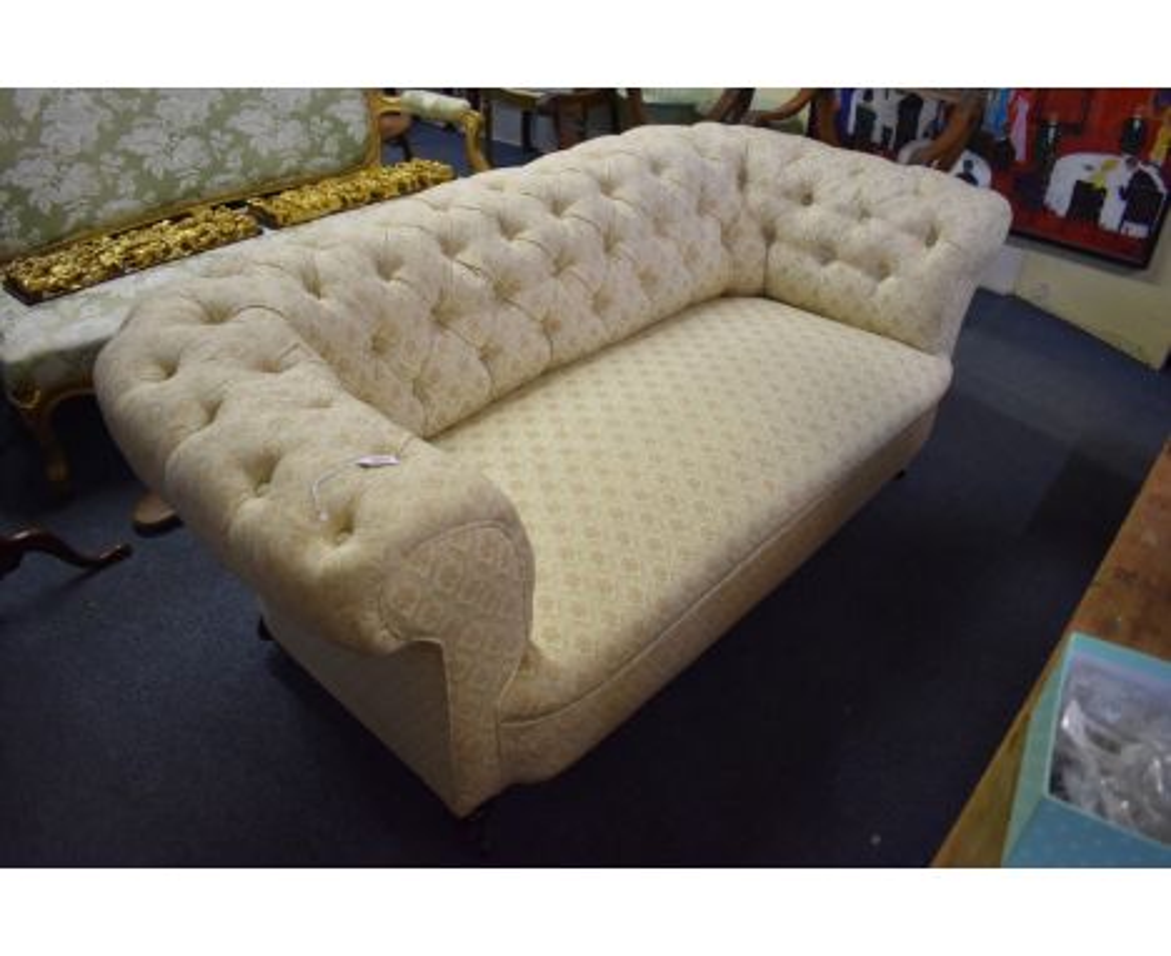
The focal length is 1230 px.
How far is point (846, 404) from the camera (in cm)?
241.4
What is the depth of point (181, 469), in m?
1.720
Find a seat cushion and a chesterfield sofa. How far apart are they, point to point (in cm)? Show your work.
Seat cushion: pixel (676, 469), depth ≈ 216.8 cm
Chesterfield sofa: pixel (554, 419), depth ≈ 228.9 cm
Difference in the image plane ≈ 23.9 cm
Depth difference = 228.9 - 216.8 = 12.1 cm
Total distance = √(difference in the image plane² + depth difference²) = √(23.9² + 12.1²) = 26.8 cm
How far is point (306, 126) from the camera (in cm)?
331.9
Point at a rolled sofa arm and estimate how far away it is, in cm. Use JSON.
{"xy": [311, 481], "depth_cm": 165.3}
